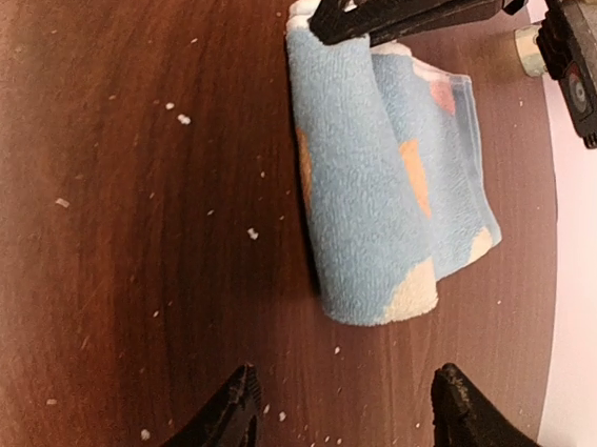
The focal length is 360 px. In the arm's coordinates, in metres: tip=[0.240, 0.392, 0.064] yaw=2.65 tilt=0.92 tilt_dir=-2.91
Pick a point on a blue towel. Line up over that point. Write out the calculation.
Blue towel: pixel (396, 205)
Spot straight below the gripper: (254, 345)
Gap right in the picture ≈ 0.036 m
Gap up in the picture ≈ 0.055 m
Picture right, in the arm's axes = (cos(yaw), sin(yaw)) = (cos(2.65), sin(2.65)) = (-0.882, 0.472)
Picture up, in the arm's axes = (-sin(yaw), cos(yaw)) = (-0.472, -0.882)
Move = gap right × picture right + gap up × picture up = 0.036 × (-0.882, 0.472) + 0.055 × (-0.472, -0.882) = (-0.058, -0.032) m
Target = tip + move = (0.240, 0.392) + (-0.058, -0.032) = (0.182, 0.360) m
Length of the move = √((-0.058)² + (-0.032)²) = 0.066 m
Lined up before moving (within 0.02 m)? 0.066 ≥ 0.02, so no
